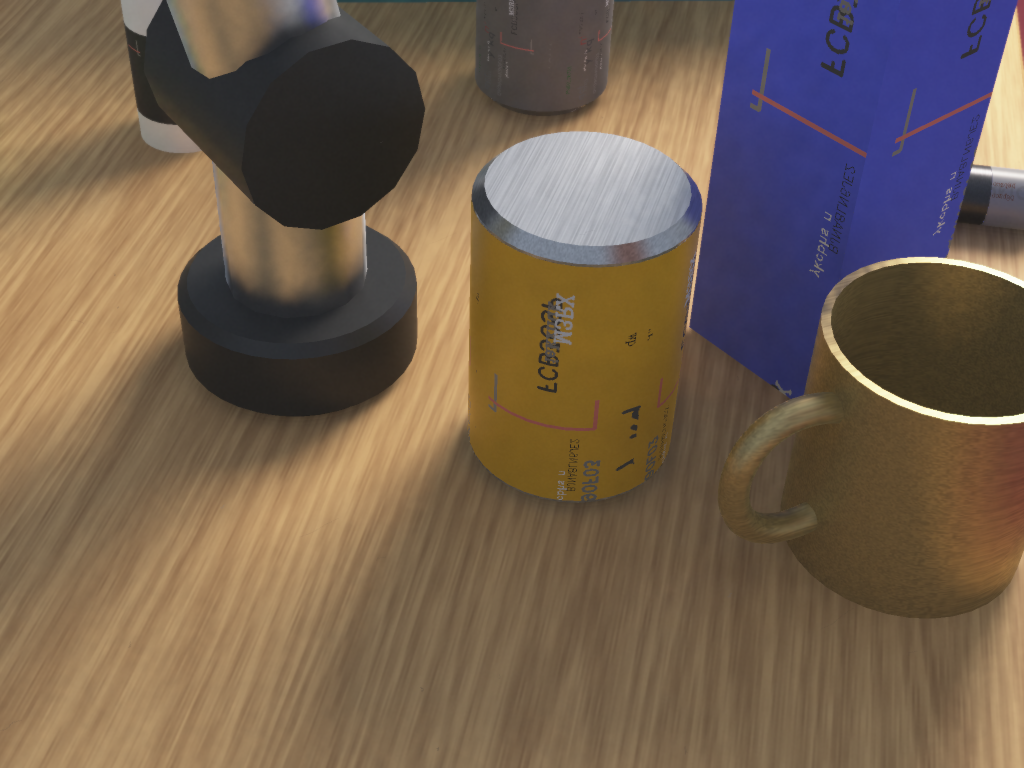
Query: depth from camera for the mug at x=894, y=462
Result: 17.5 inches.
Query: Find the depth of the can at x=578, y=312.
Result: 18.0 inches.
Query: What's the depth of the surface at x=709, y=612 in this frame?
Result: 19.0 inches.
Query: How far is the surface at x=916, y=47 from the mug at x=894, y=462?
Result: 5.2 inches.
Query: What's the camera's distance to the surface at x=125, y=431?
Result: 21.2 inches.
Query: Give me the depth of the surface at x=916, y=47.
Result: 18.4 inches.
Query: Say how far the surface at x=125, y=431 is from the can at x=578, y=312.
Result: 7.3 inches.
